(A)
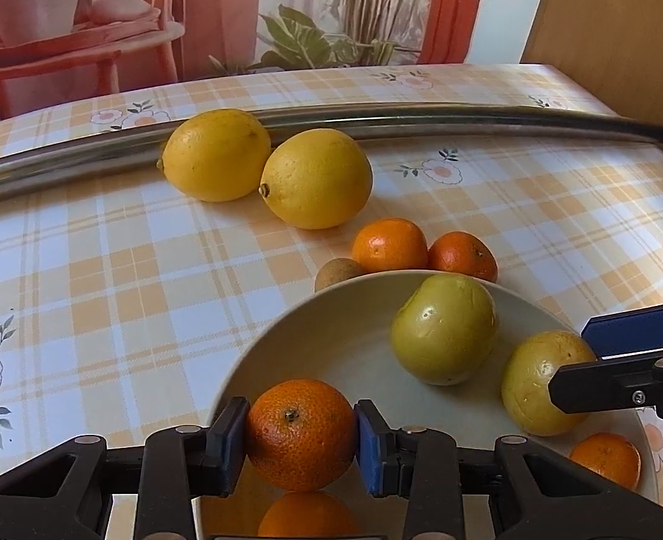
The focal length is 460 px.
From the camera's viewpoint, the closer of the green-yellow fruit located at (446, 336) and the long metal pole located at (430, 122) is the green-yellow fruit.
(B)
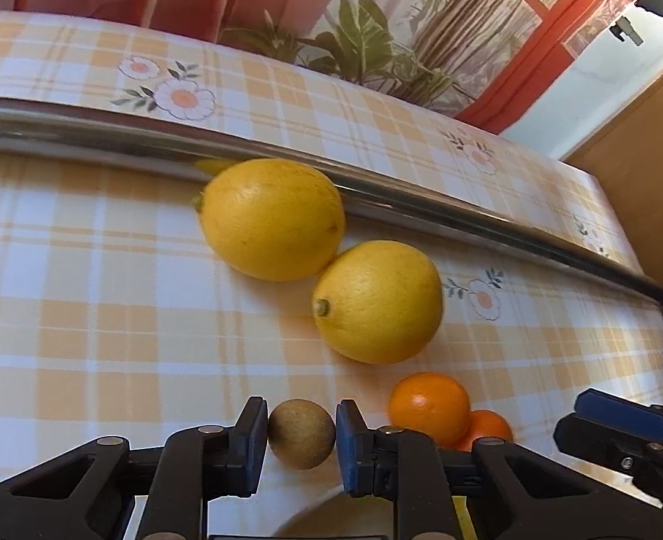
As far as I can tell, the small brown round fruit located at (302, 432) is 5.3 inches from the camera.
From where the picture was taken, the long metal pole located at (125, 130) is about 7.4 inches away.
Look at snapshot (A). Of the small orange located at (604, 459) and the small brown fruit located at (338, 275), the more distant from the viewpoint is the small brown fruit.
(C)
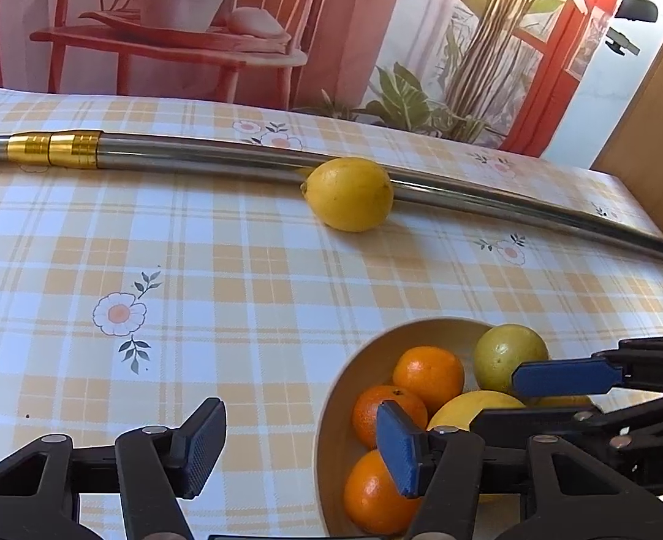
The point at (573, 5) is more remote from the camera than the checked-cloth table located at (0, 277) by 15.6 inches.
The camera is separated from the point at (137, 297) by 9.9 inches.
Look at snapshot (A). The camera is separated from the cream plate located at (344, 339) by 7.9 inches.
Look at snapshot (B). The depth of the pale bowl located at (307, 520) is 5.6 inches.
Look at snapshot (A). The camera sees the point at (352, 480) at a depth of 6.5 inches.
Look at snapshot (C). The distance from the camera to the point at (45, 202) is 11.1 inches.
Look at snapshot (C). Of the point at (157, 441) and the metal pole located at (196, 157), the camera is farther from the metal pole located at (196, 157).
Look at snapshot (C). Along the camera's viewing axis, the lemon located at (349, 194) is 12.2 inches out.
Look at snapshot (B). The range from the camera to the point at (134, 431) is 6.0 inches.
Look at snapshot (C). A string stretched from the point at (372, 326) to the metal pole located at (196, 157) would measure 7.1 inches.
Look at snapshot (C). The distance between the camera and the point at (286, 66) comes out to 27.9 inches.
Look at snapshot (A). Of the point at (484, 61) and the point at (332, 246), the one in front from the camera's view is the point at (332, 246).
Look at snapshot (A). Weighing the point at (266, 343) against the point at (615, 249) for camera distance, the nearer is the point at (266, 343).
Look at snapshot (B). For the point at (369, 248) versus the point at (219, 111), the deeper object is the point at (219, 111).
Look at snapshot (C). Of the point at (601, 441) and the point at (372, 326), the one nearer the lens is the point at (601, 441).
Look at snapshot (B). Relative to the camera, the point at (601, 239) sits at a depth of 18.8 inches.
